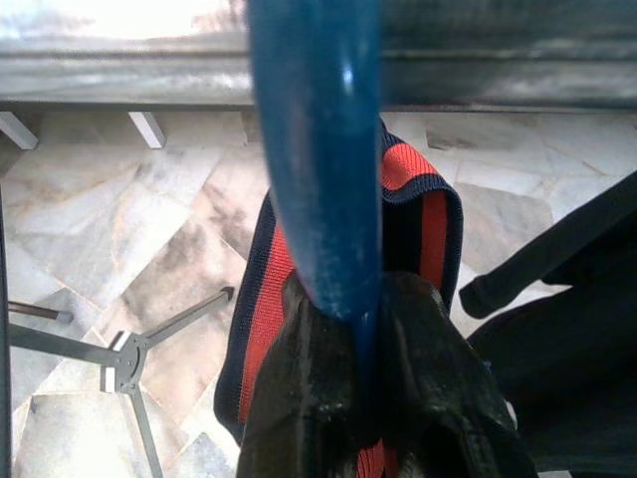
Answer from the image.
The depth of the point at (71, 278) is 38.8 inches.
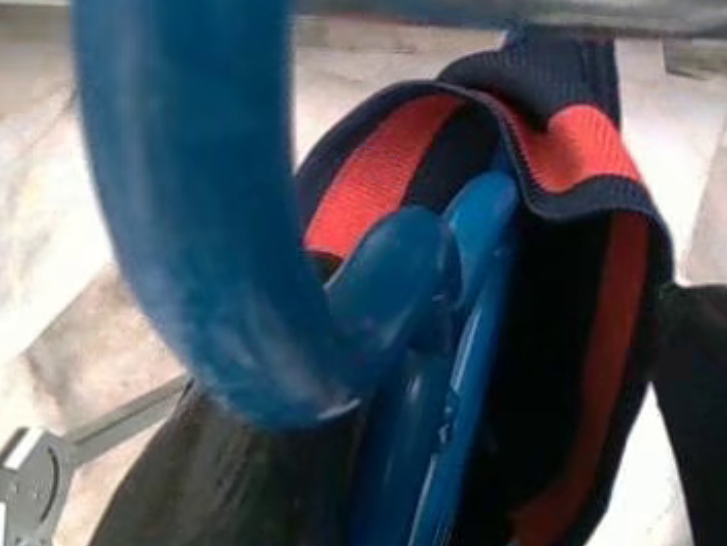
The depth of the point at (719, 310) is 3.3 inches.
